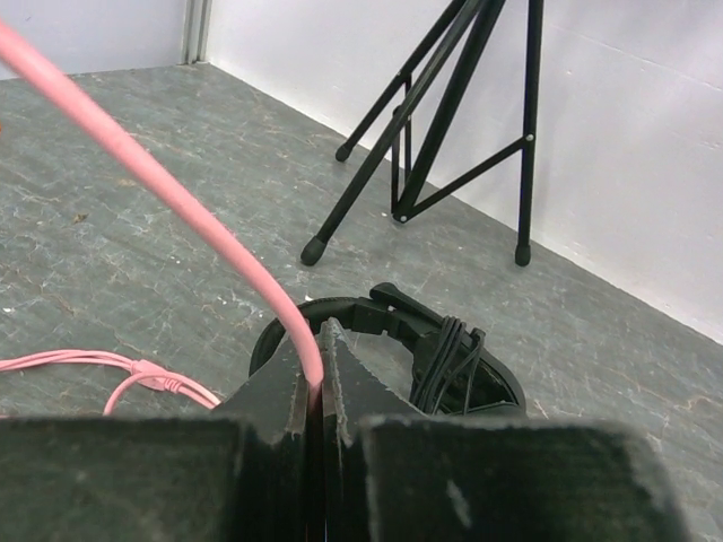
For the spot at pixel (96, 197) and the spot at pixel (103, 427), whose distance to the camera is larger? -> The spot at pixel (96, 197).
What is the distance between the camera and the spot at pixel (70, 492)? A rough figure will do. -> 3 centimetres or so.
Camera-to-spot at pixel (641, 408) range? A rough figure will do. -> 46 centimetres from the camera.
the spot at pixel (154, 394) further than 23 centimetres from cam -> yes
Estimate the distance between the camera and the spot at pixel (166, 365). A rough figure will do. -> Estimated at 33 centimetres.
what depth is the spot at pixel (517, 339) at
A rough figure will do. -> The camera is 48 centimetres from the spot at pixel (517, 339).
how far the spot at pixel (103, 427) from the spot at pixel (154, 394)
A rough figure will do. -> ~30 centimetres
